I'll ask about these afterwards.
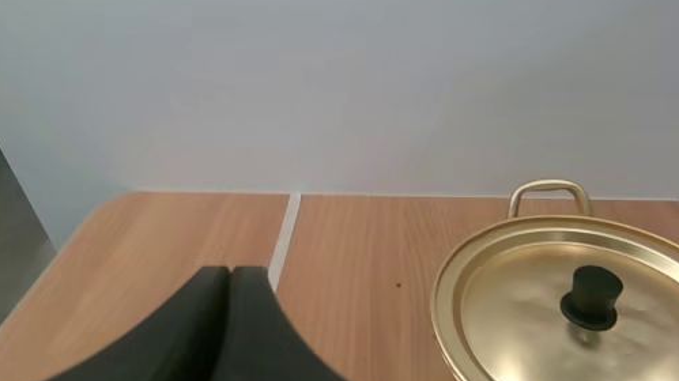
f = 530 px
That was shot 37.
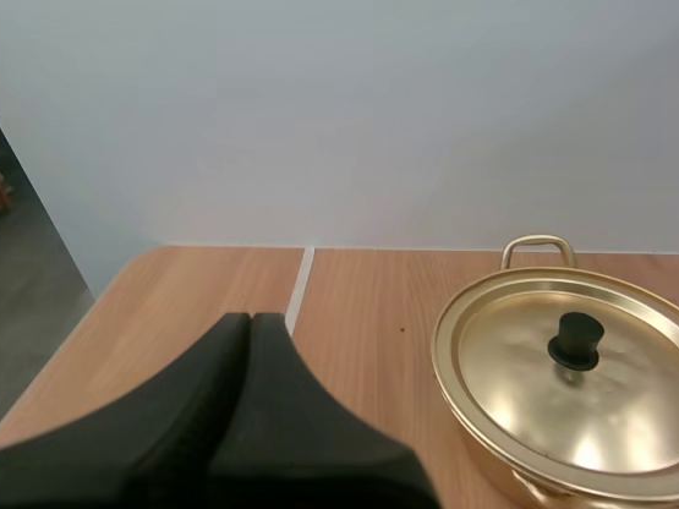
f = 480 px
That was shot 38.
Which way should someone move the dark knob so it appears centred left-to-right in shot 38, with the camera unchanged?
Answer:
left
